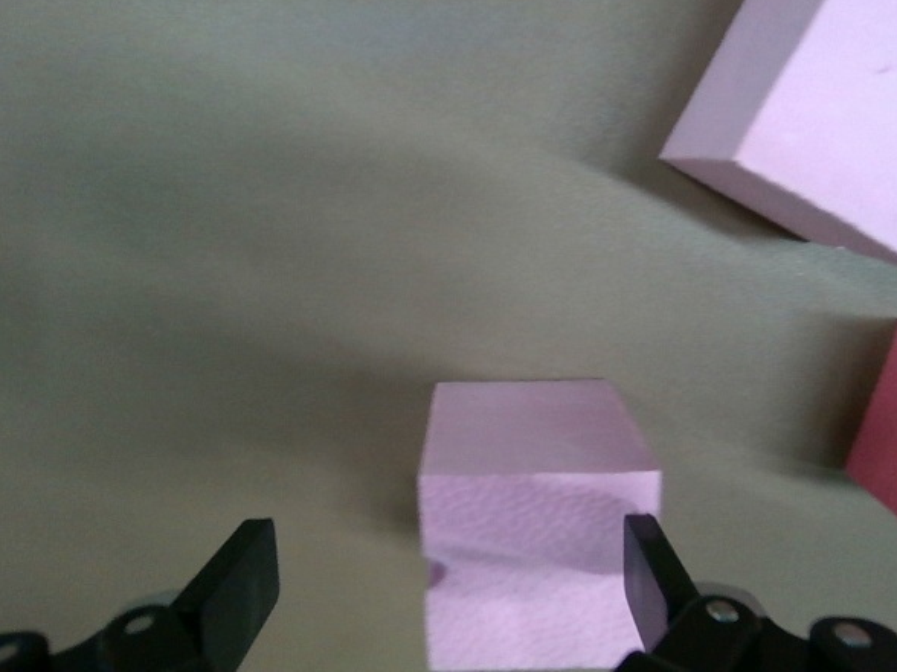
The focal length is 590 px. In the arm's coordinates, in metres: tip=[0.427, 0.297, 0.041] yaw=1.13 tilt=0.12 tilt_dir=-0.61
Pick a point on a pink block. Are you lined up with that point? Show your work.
Pink block: at (524, 503)
Spot straight below the gripper: (451, 523)
Gap right in the picture ≈ 0.020 m
Gap up in the picture ≈ 0.019 m
Picture right, in the arm's axes = (cos(yaw), sin(yaw)) = (cos(1.13), sin(1.13)) = (0.427, 0.904)
Picture up, in the arm's axes = (-sin(yaw), cos(yaw)) = (-0.904, 0.427)
Move = gap right × picture right + gap up × picture up = 0.020 × (0.427, 0.904) + 0.019 × (-0.904, 0.427) = (-0.009, 0.026) m
Goal = tip + move = (0.427, 0.297) + (-0.009, 0.026) = (0.418, 0.323) m
Distance to move = √((-0.009)² + 0.026²) = 0.028 m
Lined up (within 0.02 m)? 0.028 ≥ 0.02, so no
